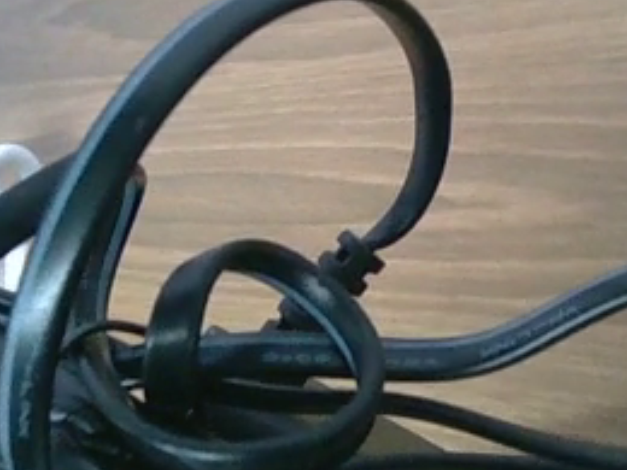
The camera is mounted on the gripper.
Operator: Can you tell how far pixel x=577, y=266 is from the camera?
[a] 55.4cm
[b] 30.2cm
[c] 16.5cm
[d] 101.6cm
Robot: c
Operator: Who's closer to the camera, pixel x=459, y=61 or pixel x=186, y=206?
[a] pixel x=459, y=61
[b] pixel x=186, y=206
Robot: a
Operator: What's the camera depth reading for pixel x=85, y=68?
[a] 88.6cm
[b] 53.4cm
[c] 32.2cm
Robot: c
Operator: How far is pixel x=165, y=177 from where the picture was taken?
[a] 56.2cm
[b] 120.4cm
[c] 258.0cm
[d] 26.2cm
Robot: d
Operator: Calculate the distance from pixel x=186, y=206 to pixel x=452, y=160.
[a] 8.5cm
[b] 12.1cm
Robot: a
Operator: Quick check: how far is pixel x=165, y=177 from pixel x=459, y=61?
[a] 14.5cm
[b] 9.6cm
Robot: b
